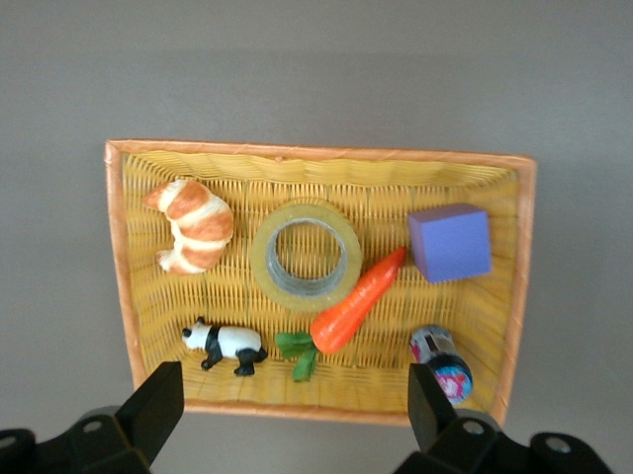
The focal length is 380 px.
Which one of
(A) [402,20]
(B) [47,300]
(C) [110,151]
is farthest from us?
(B) [47,300]

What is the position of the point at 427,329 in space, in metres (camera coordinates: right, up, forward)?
(0.121, -0.099, 0.429)

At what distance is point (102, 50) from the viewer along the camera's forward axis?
0.391 meters

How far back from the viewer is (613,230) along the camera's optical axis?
41.7 cm

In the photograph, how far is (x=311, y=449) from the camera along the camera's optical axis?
0.495 metres

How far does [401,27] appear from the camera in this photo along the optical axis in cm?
37.7

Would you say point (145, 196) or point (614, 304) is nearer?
point (145, 196)

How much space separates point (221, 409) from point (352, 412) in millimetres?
141

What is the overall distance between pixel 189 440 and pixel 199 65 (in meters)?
0.458

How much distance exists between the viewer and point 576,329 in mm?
445

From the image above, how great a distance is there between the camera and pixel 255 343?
42.8 cm

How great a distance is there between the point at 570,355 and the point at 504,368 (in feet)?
0.430

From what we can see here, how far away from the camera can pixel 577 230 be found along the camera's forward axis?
1.371 feet

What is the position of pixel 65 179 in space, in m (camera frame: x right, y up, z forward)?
(-0.283, 0.069, 0.423)

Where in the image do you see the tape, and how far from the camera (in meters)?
(306, 258), 0.433 meters

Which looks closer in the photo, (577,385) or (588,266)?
(588,266)

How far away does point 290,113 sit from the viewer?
15.73 inches

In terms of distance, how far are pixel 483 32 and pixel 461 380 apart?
0.342 metres
